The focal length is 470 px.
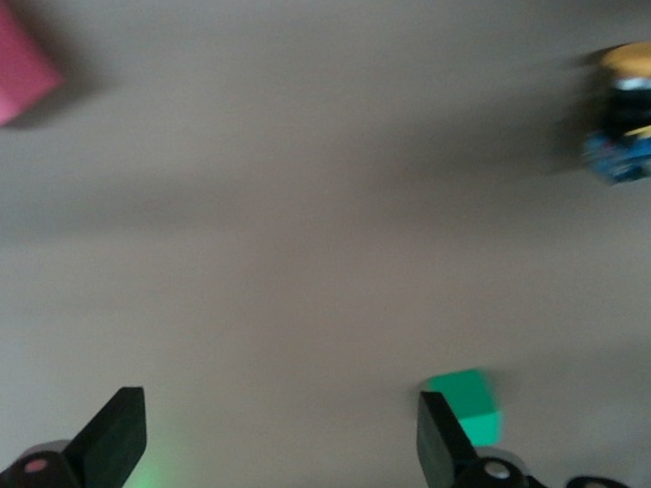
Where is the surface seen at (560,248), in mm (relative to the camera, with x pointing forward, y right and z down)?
(373, 187, 3)

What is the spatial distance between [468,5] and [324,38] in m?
0.084

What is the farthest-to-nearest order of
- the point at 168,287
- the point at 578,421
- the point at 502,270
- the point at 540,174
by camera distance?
the point at 578,421 → the point at 502,270 → the point at 168,287 → the point at 540,174

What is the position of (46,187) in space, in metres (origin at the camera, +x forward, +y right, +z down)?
(0.298, -0.184, -0.037)

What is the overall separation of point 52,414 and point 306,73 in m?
0.388

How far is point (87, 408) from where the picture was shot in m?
0.424

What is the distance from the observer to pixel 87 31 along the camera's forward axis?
0.815 ft

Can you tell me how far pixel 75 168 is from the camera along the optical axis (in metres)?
0.293

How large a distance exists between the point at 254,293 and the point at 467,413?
0.716ft

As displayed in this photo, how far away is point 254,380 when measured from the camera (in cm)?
42.4

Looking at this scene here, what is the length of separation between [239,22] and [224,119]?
57 millimetres

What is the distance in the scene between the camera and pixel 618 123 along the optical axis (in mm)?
291

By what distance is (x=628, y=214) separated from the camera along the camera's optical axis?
1.186ft

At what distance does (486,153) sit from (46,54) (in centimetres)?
27.8

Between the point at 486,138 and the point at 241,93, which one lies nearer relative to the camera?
the point at 241,93

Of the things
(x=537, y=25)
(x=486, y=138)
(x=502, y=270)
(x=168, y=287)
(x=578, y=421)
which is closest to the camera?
(x=537, y=25)

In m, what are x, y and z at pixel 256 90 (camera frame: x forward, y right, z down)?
(0.278, -0.042, -0.093)

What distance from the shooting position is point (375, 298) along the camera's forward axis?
1.255ft

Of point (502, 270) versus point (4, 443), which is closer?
point (502, 270)

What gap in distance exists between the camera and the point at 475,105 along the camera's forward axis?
0.299 m

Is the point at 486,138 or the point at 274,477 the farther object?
the point at 274,477

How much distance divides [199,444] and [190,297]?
19.9 cm

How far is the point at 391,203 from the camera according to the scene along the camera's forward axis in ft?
1.093
